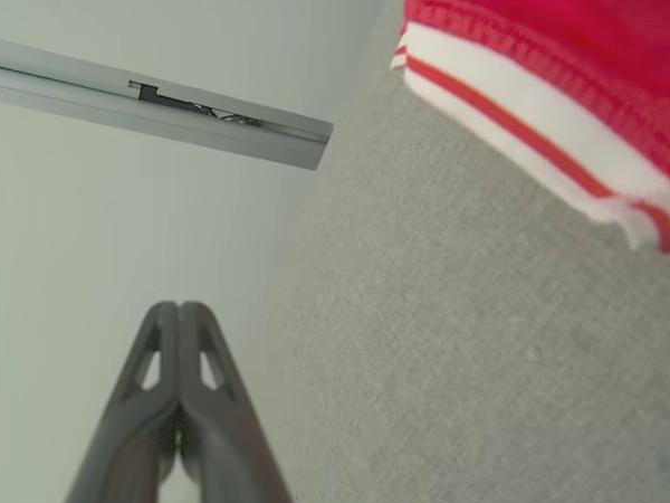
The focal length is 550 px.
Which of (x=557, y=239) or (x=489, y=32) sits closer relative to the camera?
(x=489, y=32)

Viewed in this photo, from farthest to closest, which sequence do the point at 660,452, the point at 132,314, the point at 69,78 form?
the point at 132,314
the point at 69,78
the point at 660,452

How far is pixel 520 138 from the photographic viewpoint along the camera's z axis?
0.14 m

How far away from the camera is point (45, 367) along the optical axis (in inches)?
31.38

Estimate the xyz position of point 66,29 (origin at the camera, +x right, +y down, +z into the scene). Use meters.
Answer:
(-0.299, -0.255, 0.585)

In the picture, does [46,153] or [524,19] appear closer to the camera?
[524,19]

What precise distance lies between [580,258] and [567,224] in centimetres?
1.3

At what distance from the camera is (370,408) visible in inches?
10.33

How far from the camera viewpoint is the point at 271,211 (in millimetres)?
760

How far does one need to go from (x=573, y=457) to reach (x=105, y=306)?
0.72m

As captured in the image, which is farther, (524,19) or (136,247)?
(136,247)

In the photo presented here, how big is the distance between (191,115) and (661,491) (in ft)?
2.06

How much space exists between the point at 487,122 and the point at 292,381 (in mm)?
246

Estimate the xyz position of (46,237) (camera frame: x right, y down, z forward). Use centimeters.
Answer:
(-39.2, -2.3, 69.5)

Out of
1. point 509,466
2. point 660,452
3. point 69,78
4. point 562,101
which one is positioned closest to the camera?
point 562,101

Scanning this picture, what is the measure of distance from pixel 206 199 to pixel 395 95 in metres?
0.45

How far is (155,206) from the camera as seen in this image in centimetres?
71.4

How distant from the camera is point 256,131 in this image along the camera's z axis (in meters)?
0.71

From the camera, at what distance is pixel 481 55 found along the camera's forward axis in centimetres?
13.9

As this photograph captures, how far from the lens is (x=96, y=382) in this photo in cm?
83.4

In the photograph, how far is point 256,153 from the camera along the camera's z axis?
2.345 ft

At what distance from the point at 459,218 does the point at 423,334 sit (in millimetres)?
48

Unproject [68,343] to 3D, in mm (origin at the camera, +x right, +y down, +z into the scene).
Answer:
(-409, 142, 786)
